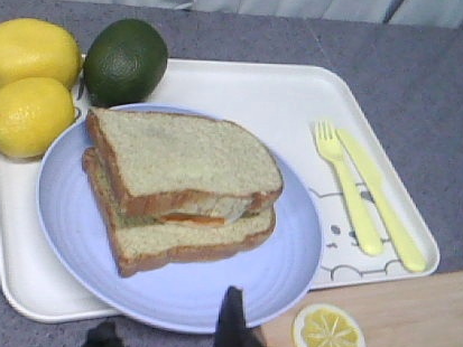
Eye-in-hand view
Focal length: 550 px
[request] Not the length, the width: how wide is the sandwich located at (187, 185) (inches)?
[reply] 5.7 in.
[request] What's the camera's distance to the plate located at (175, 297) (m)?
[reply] 0.405 m.
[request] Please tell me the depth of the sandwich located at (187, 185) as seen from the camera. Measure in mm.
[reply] 377 mm.
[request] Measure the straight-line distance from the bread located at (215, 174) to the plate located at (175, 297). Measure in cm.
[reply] 9.5 cm.
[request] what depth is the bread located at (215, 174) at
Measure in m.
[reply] 0.398 m.
